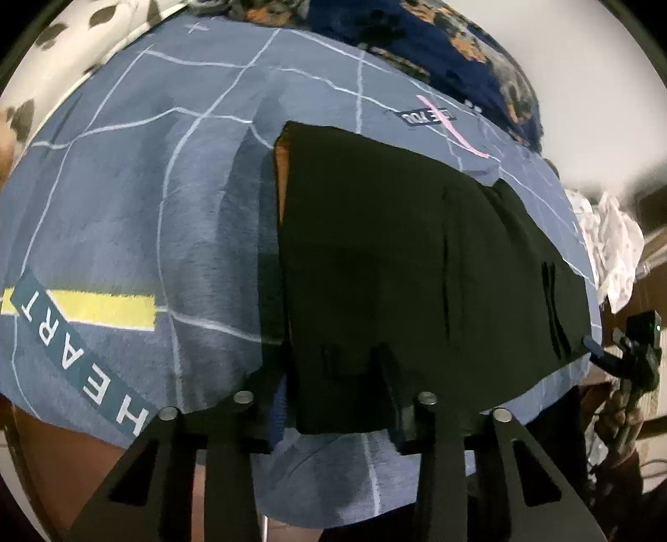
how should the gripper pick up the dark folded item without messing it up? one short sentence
Pinch through all the layers at a folded edge and lift slowly so it doesn't unfold.

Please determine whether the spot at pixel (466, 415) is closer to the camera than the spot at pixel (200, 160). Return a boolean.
True

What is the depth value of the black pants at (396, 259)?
Approximately 13.5 cm

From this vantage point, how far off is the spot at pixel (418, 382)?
Approximately 8.7 cm

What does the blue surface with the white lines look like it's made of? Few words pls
woven fabric, maybe denim-like

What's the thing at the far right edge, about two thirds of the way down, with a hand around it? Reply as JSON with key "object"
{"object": "black handheld gripper device"}

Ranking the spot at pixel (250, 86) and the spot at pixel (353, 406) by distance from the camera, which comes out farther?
The spot at pixel (250, 86)

